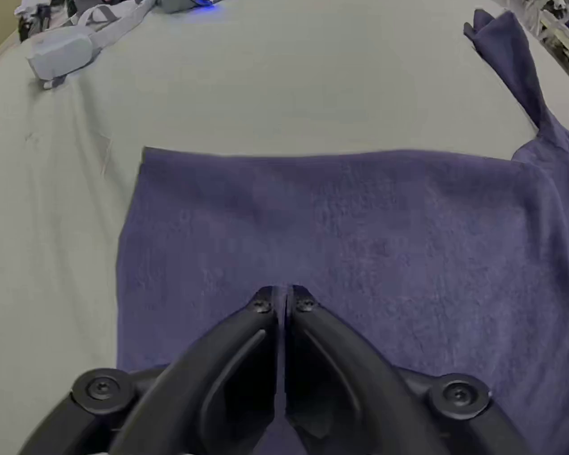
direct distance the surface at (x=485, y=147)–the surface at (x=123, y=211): 31.2 cm
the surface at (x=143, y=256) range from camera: 14.9 cm
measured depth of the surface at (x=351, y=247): 15.7 cm
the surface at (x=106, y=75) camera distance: 22.2 cm
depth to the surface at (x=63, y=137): 18.8 cm
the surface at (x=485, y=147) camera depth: 18.1 cm
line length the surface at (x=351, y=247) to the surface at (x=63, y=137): 29.3 cm
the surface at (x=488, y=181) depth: 16.9 cm
